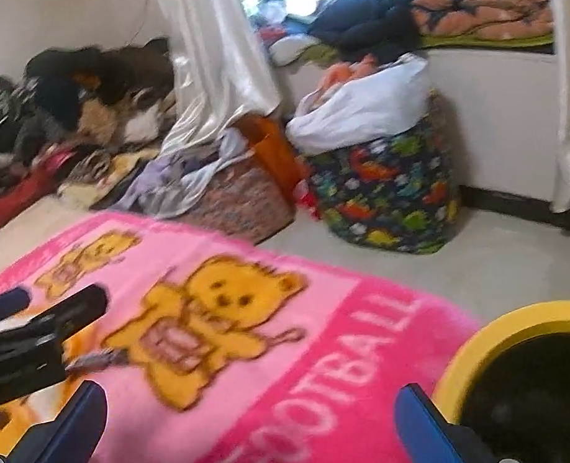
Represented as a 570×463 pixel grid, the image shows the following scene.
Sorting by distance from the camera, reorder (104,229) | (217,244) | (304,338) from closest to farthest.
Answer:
(304,338) < (217,244) < (104,229)

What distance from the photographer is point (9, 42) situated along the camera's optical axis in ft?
5.609

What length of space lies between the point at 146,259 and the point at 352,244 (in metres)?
0.948

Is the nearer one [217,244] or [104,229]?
[217,244]

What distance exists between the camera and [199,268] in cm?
47.5

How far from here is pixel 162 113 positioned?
1.703m

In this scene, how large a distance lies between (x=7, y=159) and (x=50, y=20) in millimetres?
1240

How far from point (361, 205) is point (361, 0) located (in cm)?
90.8

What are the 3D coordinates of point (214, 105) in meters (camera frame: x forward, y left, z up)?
(1.705, 0.318, 0.600)

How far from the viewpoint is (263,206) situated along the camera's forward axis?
5.112 ft

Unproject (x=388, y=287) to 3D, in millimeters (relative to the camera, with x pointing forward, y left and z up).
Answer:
(389, -109, -56)

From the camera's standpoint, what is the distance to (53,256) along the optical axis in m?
0.708

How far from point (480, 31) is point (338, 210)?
84.9 centimetres

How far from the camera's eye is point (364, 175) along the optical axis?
1.156m

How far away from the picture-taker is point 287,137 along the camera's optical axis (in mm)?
1840

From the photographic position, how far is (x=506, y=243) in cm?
120.1

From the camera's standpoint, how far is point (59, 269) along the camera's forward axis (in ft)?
2.098

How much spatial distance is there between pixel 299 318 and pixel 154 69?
69.68 inches

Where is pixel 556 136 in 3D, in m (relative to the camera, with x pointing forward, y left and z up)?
(1.044, -0.936, 0.360)

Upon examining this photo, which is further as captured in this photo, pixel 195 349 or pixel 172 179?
pixel 172 179

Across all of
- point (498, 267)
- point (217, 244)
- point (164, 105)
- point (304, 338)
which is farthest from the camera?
point (164, 105)

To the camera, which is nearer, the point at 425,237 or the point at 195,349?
the point at 195,349

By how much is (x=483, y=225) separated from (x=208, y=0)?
5.069 feet
